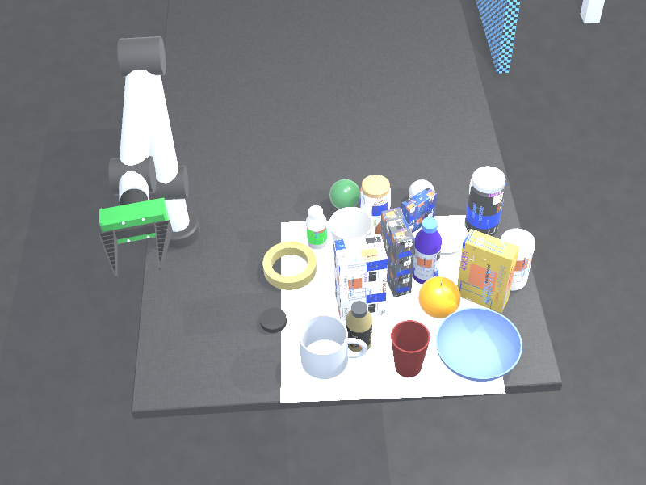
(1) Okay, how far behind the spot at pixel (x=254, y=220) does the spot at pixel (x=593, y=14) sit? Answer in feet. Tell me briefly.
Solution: 5.7 feet more distance.
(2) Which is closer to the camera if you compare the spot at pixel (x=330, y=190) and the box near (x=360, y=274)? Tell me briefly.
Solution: The box near (x=360, y=274).
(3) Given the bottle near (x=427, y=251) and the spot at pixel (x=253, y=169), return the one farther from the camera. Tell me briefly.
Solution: Farther: the spot at pixel (x=253, y=169)
